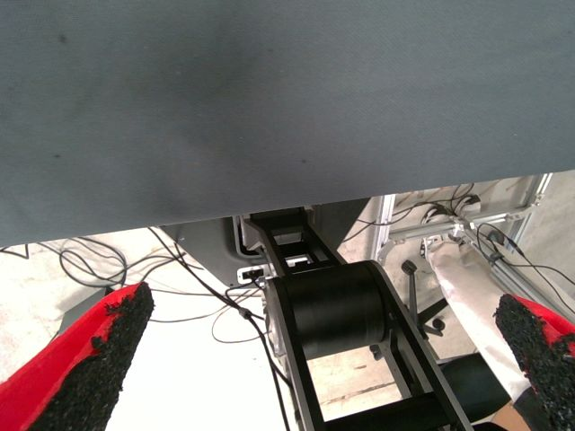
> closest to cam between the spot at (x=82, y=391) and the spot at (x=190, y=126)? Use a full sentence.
From the camera's viewpoint, the closer of the spot at (x=82, y=391) and the spot at (x=190, y=126) is the spot at (x=82, y=391).
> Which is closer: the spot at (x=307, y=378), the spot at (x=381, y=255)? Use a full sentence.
When the spot at (x=307, y=378) and the spot at (x=381, y=255) are compared by distance to the camera, the closer is the spot at (x=307, y=378).
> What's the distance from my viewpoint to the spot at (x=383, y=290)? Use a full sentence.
The distance from the camera to the spot at (x=383, y=290) is 46.3cm.
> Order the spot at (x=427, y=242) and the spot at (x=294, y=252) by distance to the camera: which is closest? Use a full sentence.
Looking at the spot at (x=427, y=242) and the spot at (x=294, y=252), the camera sits closer to the spot at (x=294, y=252).
